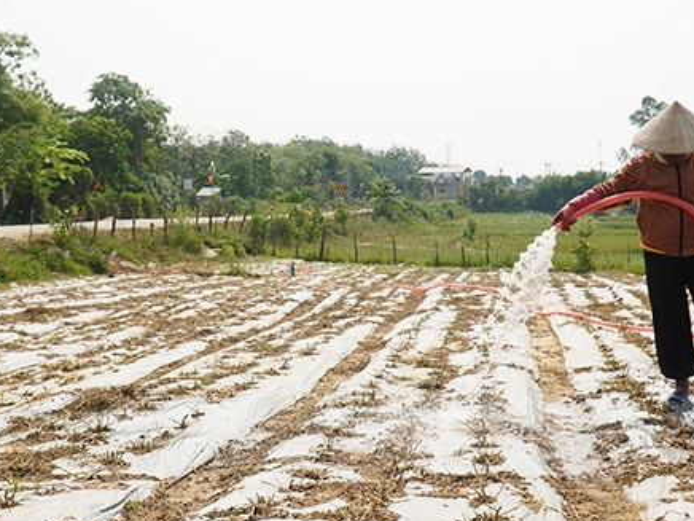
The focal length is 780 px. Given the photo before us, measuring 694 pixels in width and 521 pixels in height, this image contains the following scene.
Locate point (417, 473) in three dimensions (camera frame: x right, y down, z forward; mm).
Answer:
(337, 1010, 3684)

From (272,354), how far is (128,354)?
150 cm

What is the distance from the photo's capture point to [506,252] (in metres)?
25.0

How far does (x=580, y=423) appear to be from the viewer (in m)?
4.85

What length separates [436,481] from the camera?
3.52 m

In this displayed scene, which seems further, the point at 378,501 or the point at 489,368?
the point at 489,368

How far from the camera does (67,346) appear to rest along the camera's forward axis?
328 inches

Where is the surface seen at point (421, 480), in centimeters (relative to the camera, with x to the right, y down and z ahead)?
(34, 101, 357)

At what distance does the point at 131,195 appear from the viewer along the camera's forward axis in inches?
1319

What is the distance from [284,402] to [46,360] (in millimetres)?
3095

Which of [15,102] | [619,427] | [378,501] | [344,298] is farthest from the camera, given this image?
[15,102]

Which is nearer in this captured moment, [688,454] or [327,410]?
[688,454]

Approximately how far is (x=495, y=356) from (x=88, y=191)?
28551 mm

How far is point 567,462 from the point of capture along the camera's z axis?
4.09 m

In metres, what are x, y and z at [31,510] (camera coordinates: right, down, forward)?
(-1.37, 1.09, 3.42)

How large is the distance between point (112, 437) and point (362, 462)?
1.60 meters

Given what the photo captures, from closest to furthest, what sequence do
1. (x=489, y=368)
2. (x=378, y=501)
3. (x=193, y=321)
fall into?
(x=378, y=501) < (x=489, y=368) < (x=193, y=321)

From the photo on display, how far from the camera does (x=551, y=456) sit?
4.14m

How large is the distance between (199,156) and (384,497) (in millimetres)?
57904

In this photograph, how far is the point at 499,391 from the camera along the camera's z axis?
5403 millimetres

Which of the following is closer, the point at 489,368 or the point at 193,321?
the point at 489,368

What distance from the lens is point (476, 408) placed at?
493 centimetres

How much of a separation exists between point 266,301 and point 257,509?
32.0ft
